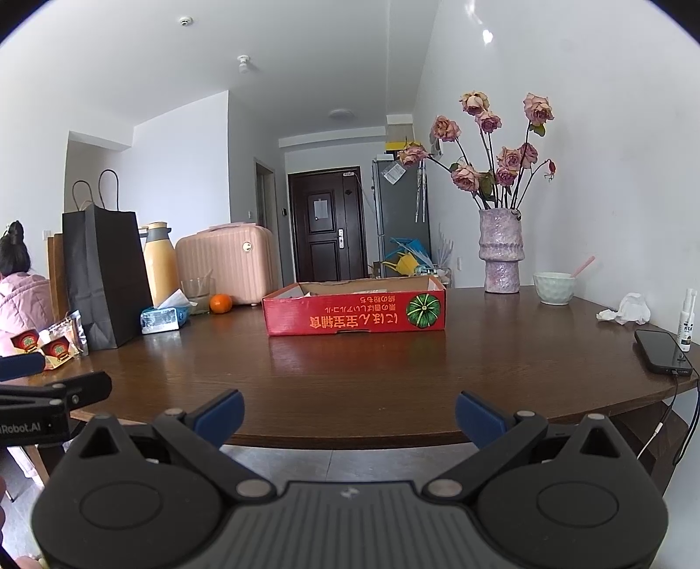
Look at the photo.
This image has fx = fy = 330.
Which is at a greater distance from the camera, the surface at (405, 86) or the surface at (496, 393)? Tell me briefly.
The farther one is the surface at (405, 86).
What's the depth of the surface at (280, 382) in this frame? Tell me briefly.
That's 38 cm.
Pick the farther one: the surface at (302, 387) or the surface at (589, 295). Tell me briefly.
The surface at (589, 295) is more distant.
Is it more than 140 cm from the camera to the surface at (316, 89)? Answer yes or no.
yes
Give me the range from the camera to the surface at (380, 100). Tell me briefly.
Roughly 323 cm from the viewpoint.
How far apart are the surface at (280, 382) and the surface at (589, 295) in real space, point to point? Tell me briefly.
I'd say 76 cm.
